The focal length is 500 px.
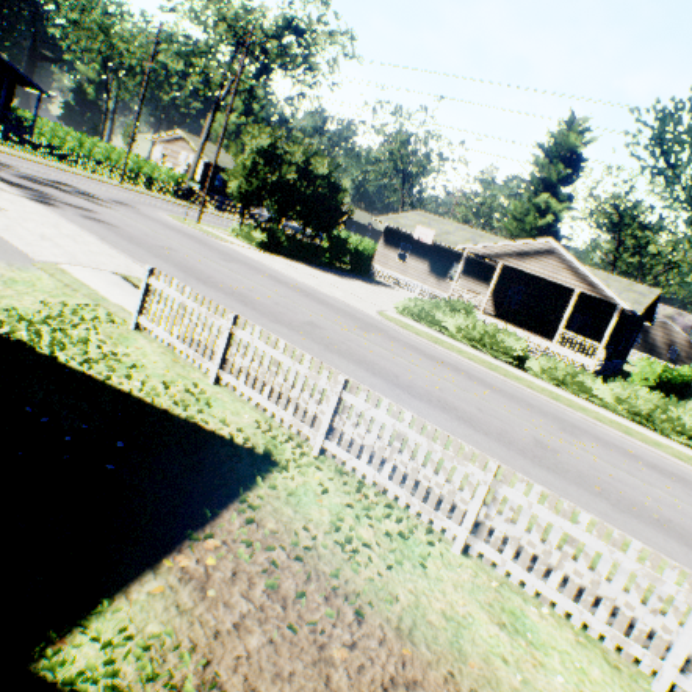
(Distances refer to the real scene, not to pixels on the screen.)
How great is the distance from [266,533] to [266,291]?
14.2 meters

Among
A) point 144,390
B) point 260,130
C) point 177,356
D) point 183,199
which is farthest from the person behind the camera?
point 183,199

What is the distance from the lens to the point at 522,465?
398 inches

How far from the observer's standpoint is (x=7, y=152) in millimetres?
33581

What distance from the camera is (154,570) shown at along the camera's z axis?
15.1 ft

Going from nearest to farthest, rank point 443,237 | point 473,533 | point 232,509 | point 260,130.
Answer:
point 232,509 → point 473,533 → point 260,130 → point 443,237

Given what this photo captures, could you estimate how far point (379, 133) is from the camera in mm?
70710

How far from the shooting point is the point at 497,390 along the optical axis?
16.2m

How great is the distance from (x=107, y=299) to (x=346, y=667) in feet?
31.1

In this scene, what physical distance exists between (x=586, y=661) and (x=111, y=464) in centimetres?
555

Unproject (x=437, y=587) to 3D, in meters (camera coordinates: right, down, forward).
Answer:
(1.04, 2.69, 5.47)

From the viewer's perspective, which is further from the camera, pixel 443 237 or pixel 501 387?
pixel 443 237

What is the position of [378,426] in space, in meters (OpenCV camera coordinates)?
(0.48, 1.14, 7.05)

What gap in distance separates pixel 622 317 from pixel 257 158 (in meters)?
24.7

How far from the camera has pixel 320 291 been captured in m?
23.5

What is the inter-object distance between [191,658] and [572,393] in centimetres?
1952

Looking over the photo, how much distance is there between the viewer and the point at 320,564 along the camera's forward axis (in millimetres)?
5288

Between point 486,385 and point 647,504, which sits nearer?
point 647,504

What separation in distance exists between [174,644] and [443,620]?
2561 mm

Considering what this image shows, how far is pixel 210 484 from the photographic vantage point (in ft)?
20.0

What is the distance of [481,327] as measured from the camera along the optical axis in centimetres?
2260

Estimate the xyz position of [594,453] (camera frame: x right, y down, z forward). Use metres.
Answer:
(6.72, 2.90, 12.80)

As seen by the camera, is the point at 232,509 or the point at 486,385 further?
the point at 486,385
